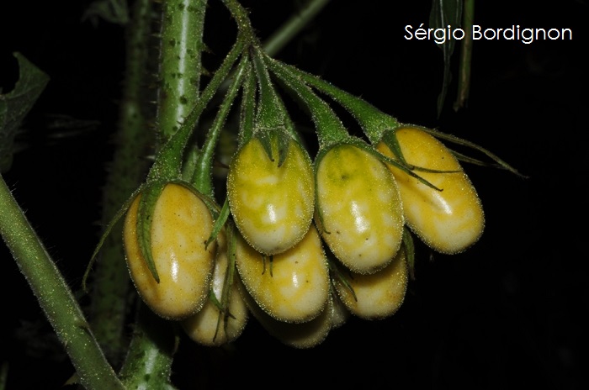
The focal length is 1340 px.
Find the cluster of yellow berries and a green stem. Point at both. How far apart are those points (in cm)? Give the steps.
Cluster of yellow berries: at (303, 238), depth ≈ 18.9 cm
Green stem: at (183, 134), depth ≈ 19.9 cm
Offset in the image plane ≈ 2.3 cm
Depth offset = 19.9 − 18.9 = 1.0 cm
Distance = √(offset in the image plane² + depth offset²) = √(2.3² + 1.0²) = 2.5 cm
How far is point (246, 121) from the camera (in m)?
0.196
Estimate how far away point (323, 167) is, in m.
0.191
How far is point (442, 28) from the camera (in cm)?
20.9
